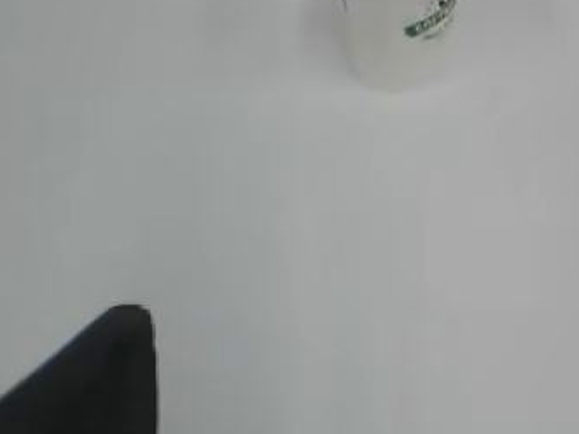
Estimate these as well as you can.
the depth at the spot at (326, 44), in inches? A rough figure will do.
21
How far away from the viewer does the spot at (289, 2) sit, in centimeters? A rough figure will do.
57
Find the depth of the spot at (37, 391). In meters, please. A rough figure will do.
0.09
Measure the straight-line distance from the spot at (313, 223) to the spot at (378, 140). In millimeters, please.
67
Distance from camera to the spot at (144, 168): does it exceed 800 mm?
no
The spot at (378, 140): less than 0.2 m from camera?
no
